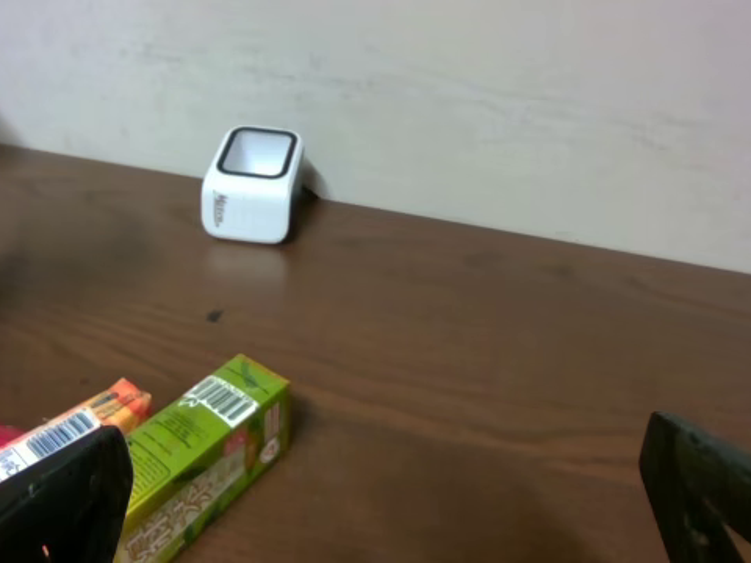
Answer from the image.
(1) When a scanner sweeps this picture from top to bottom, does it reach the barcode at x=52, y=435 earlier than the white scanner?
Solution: No
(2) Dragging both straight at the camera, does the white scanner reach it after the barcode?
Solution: Yes
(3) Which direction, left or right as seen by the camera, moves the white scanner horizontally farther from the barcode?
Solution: Right
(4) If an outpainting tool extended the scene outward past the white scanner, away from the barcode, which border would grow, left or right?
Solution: Right
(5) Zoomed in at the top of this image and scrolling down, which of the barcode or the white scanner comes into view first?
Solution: The white scanner
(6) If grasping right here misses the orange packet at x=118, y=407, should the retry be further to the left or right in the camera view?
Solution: Left
